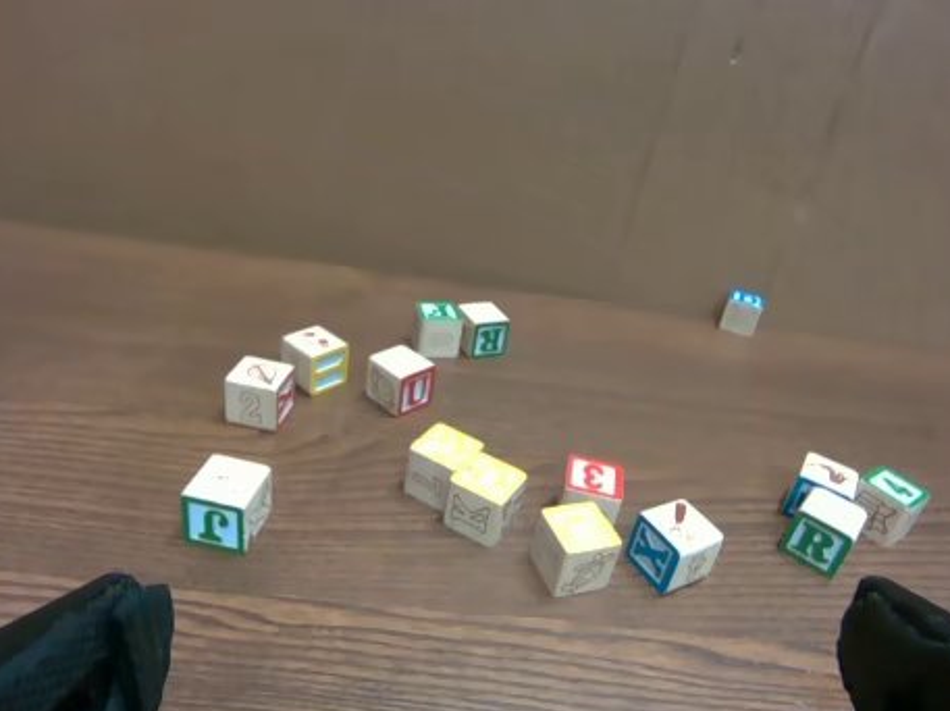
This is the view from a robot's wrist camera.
Input: Please estimate how far the yellow cube located at 576,541 lies ahead of the gripper tips along its pointing axis. Give it in cm. Tell me briefly.
Output: Still 17.4 cm.
Input: Quick one: lateral offset from the jaws to the yellow cube located at 576,541? Give it in cm. Tell me briefly.
Output: About 4.5 cm to the right, I think.
Input: Tell me the sideways distance I'd have to cover to line up with the number block located at 225,495. Give it in cm. Tell me briefly.
Output: Something like 11.3 cm to the left.
Input: Compute the distance along the gripper's forward axis from the finger tips to the number block located at 225,495. Give it in cm. Tell me briefly.
Output: 17.4 cm or so.
